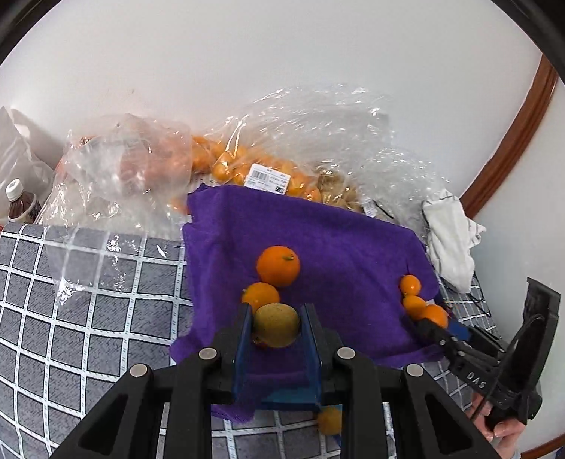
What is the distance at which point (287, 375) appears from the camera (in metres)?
0.145

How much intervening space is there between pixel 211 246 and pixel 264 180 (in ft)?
0.500

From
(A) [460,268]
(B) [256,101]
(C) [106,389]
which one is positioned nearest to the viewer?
(C) [106,389]

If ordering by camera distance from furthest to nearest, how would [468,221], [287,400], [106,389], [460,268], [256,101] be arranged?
[468,221] > [460,268] > [256,101] > [287,400] > [106,389]

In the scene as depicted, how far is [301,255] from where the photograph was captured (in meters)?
0.273

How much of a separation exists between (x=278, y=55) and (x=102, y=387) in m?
0.446

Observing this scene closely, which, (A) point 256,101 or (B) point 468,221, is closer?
(A) point 256,101

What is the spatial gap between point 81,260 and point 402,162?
493mm

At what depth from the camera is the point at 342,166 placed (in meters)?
0.376

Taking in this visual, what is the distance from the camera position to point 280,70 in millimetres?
297

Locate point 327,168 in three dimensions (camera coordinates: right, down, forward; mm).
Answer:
(77, -104, 376)

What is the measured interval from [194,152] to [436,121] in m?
0.489

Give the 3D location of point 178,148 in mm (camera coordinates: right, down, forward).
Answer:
(-134, -108, 266)

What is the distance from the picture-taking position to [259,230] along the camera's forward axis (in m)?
0.265

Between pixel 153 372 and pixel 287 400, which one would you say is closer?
pixel 153 372

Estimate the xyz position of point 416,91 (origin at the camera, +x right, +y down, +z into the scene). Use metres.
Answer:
(0.261, -0.277, 0.334)

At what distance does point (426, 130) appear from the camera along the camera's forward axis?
1.318 feet

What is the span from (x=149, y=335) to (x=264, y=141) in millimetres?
290

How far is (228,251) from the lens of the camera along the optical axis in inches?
8.46

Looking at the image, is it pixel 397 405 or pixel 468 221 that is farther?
pixel 468 221

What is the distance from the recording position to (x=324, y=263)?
0.277 meters

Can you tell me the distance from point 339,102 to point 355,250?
245 mm

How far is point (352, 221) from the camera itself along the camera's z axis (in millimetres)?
321
